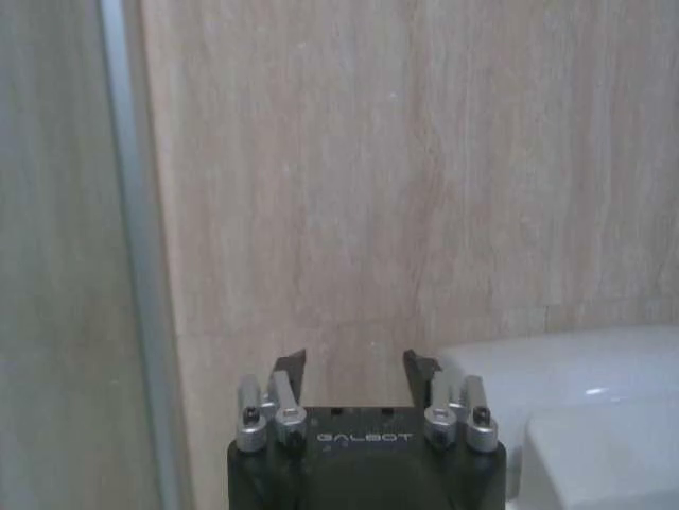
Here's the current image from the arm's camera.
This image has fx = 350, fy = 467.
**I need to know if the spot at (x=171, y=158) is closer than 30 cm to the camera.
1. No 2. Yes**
1.

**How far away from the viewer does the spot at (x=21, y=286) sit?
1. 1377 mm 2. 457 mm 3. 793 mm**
2.

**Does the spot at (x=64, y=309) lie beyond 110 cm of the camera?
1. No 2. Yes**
1.

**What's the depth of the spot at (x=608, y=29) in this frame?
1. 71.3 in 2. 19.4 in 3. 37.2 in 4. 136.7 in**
2.

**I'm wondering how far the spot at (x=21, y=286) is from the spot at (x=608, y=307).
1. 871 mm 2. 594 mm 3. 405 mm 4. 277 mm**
1.

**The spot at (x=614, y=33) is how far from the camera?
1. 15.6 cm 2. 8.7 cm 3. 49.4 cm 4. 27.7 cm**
3.

